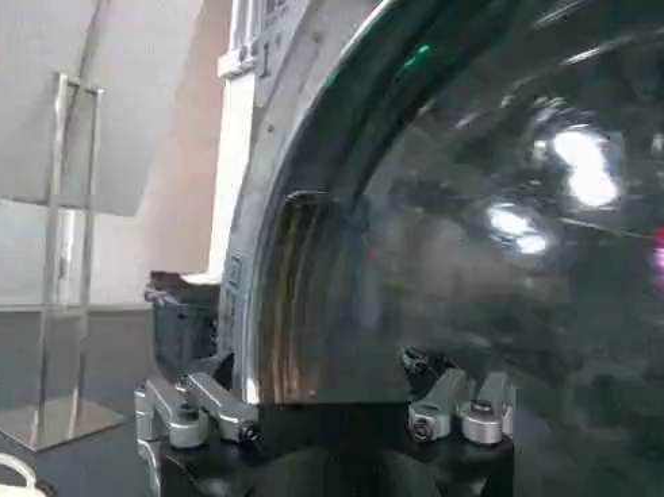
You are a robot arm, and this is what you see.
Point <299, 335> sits 14.3 in from the camera.
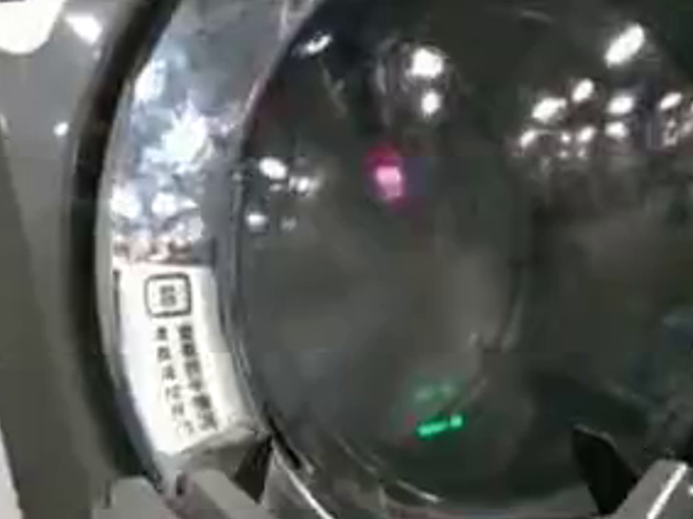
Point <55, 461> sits 18.8 in from the camera.
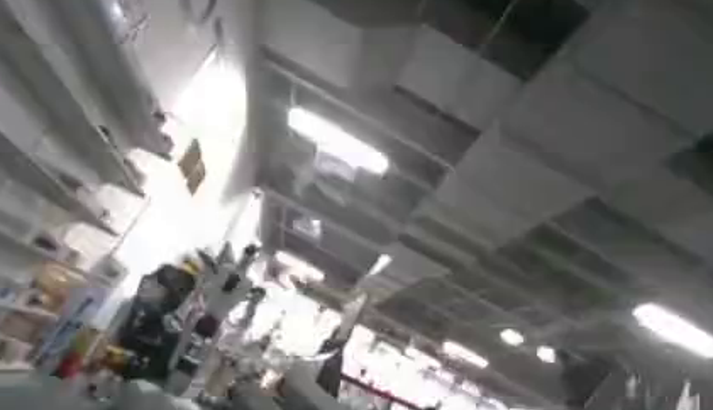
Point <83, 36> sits 110.0 in from the camera.
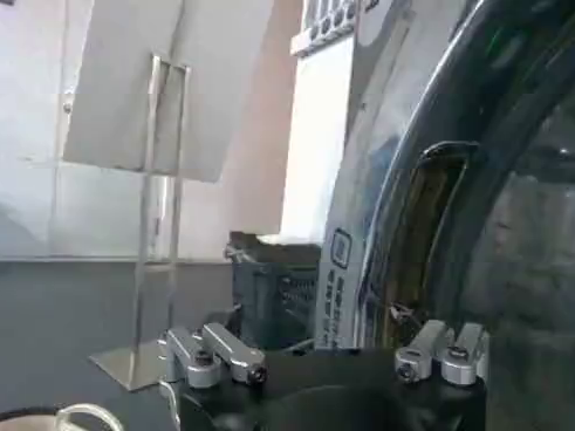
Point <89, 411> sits 24.6 in from the camera.
